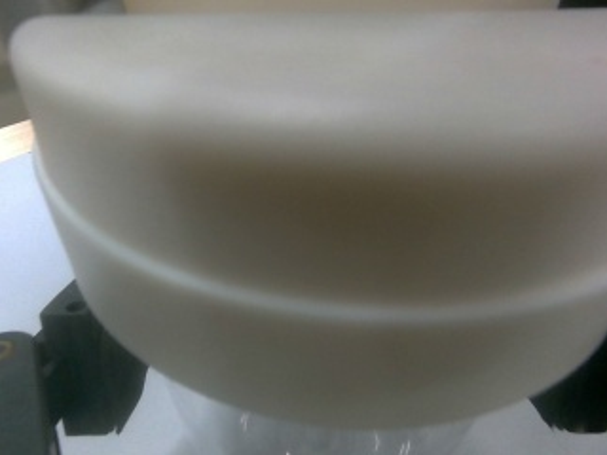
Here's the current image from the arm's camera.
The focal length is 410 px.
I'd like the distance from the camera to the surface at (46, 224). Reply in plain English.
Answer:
Close to 0.192 m.
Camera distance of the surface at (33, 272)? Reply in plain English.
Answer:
Roughly 0.168 m.
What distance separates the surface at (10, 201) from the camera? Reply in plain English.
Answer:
About 0.205 m.
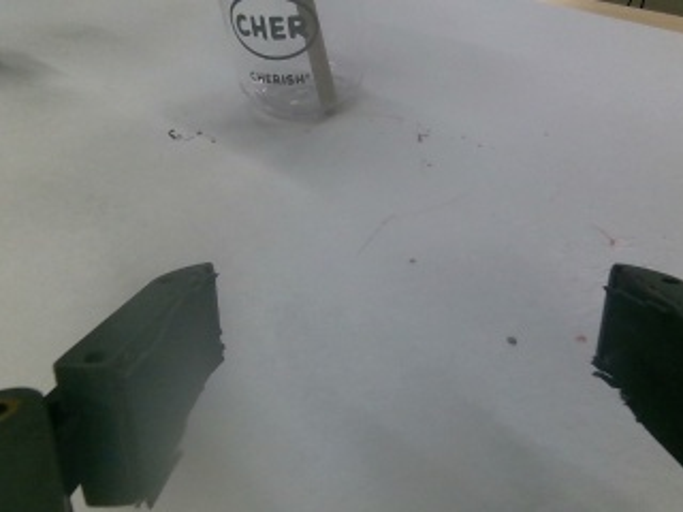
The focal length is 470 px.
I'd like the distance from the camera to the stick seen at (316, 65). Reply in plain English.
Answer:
Close to 0.231 m.
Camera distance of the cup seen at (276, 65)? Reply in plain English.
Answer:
Roughly 0.228 m.
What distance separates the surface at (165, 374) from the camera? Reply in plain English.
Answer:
About 0.073 m.
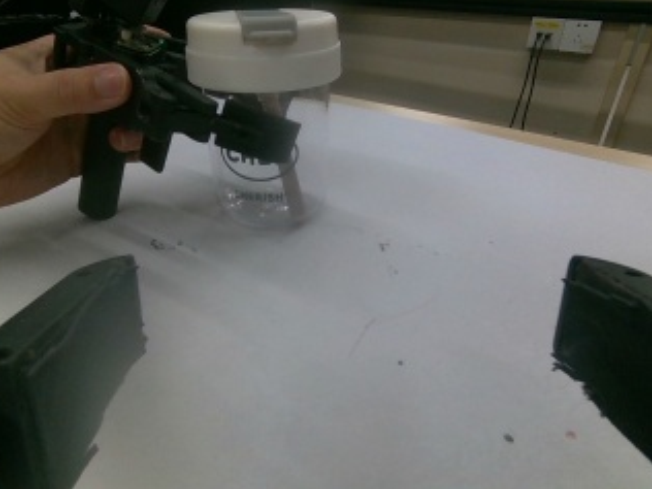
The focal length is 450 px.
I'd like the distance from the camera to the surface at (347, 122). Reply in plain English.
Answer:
Close to 0.448 m.
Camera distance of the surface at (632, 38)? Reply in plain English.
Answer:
Roughly 1.192 m.
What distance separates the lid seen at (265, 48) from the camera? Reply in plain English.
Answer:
About 0.204 m.
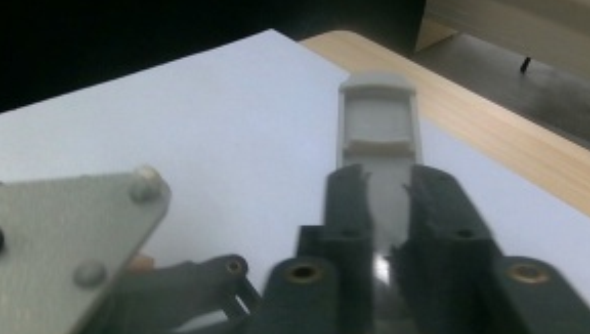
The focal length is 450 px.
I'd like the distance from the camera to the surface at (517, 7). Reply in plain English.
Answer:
Close to 1.253 m.
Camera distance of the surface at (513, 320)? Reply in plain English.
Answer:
Roughly 0.057 m.
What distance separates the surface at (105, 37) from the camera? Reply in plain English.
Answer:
About 0.646 m.
